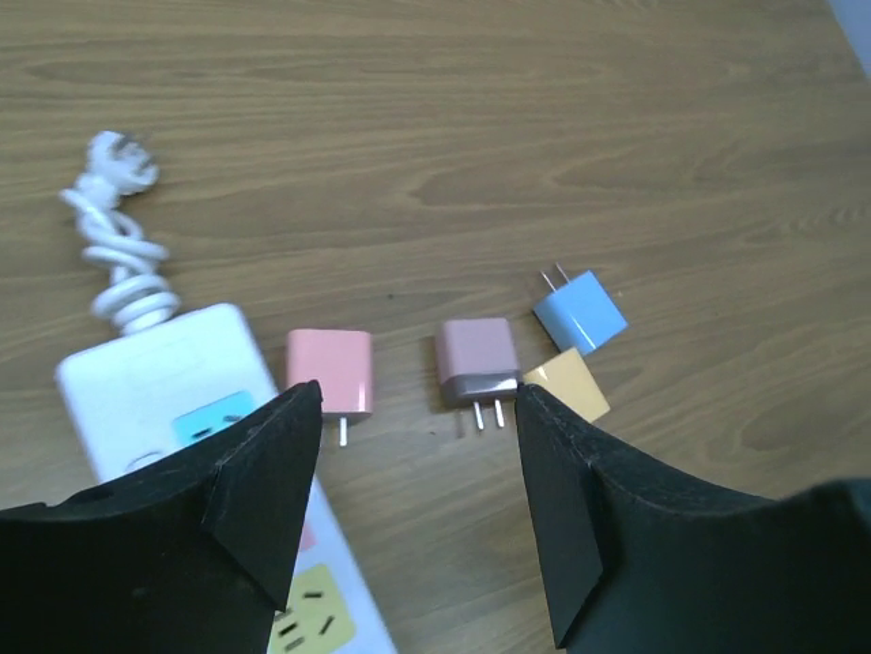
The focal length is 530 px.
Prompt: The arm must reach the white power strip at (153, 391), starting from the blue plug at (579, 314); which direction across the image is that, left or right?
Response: Left.

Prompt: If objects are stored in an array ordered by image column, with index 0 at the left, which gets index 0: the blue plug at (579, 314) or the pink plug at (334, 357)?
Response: The pink plug.

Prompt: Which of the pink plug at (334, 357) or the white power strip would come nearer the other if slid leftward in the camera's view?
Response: The pink plug.

